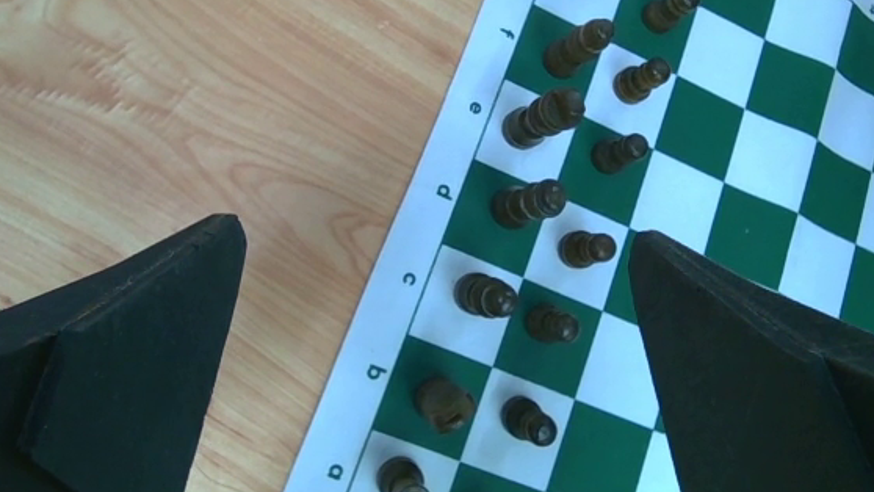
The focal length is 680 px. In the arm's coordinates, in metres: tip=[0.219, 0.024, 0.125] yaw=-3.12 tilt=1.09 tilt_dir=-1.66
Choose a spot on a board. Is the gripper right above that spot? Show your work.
Board: at (808, 129)
Spot straight below the gripper: (369, 263)
Gap right in the image ≈ 0.205 m
Gap up in the image ≈ 0.069 m
Image right, in the arm's axes = (cos(yaw), sin(yaw)) = (cos(-3.12), sin(-3.12)) = (-1.000, -0.022)
Image up, in the arm's axes = (-sin(yaw), cos(yaw)) = (0.022, -1.000)
Move = gap right · image right + gap up · image up = 0.205 · (-1.000, -0.022) + 0.069 · (0.022, -1.000) = (-0.203, -0.074) m
New position = tip + move = (0.219, 0.024) + (-0.203, -0.074) = (0.016, -0.050) m
Distance to move = √((-0.203)² + (-0.074)²) = 0.216 m
Lined up (within 0.02 m)? 0.216 ≥ 0.02, so no
